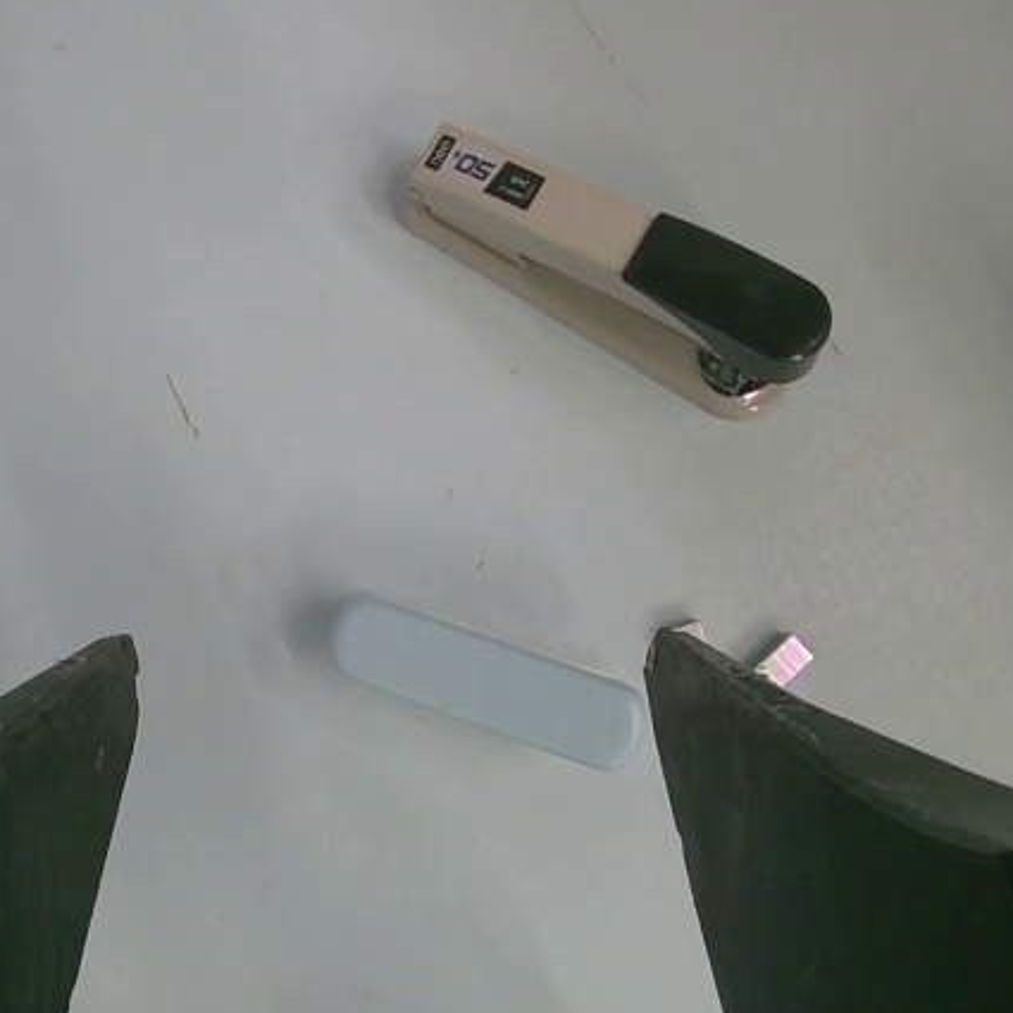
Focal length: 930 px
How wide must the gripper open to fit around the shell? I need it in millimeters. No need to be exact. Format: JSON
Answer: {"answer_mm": 27}
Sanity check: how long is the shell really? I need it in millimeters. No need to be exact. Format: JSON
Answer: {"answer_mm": 103}
